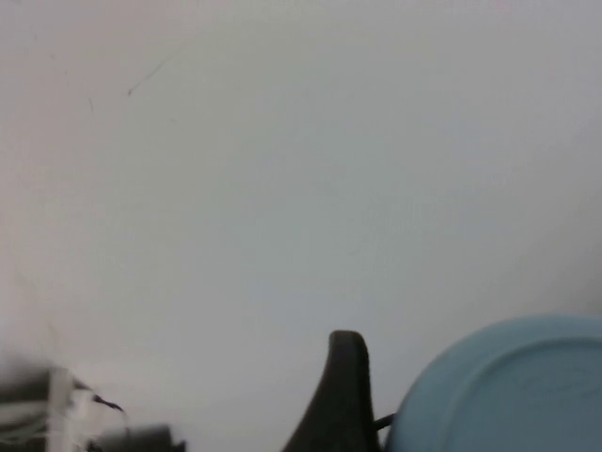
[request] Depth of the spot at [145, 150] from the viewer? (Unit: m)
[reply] Around 0.251 m.
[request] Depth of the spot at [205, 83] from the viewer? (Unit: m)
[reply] Around 0.241 m.
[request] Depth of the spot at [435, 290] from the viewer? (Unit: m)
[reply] Around 0.332 m.
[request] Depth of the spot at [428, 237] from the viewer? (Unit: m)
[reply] Around 0.310 m.
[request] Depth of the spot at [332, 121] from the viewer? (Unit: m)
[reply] Around 0.261 m.
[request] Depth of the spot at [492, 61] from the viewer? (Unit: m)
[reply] Around 0.263 m.
